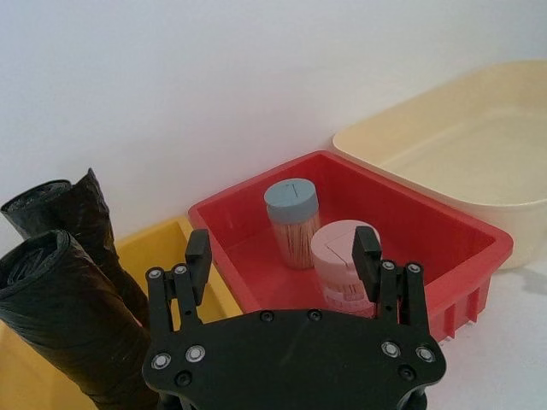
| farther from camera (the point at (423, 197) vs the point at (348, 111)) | point at (348, 111) |
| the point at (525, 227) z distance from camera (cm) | 26 |
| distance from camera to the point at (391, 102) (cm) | 49 |
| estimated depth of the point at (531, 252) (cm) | 29 |
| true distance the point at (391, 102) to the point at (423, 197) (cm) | 24 |
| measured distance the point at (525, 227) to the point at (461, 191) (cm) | 16 |
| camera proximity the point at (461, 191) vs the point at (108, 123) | point at (108, 123) |
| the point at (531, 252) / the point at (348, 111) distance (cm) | 27 |
